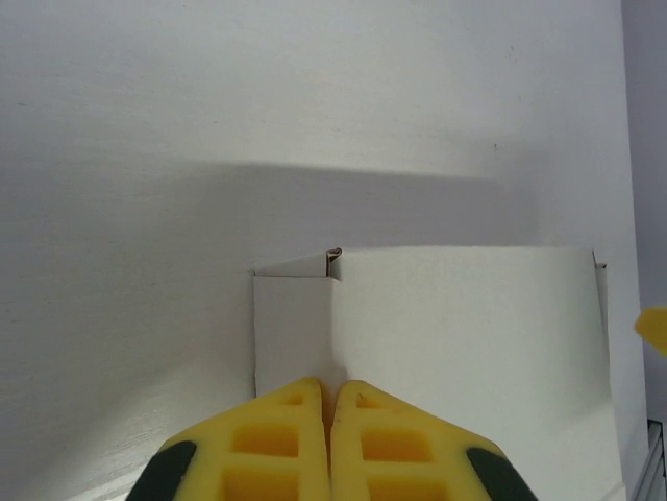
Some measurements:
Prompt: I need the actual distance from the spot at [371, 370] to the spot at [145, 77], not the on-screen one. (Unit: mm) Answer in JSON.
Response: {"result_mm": 91}

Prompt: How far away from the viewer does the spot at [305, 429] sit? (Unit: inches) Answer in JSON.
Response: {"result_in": 2.7}

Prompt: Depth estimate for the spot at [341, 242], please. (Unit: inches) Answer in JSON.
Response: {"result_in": 5.8}

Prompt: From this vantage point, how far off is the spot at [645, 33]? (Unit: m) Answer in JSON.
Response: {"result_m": 0.528}

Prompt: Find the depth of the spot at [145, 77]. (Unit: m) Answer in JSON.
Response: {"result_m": 0.101}

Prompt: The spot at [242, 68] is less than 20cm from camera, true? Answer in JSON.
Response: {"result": true}

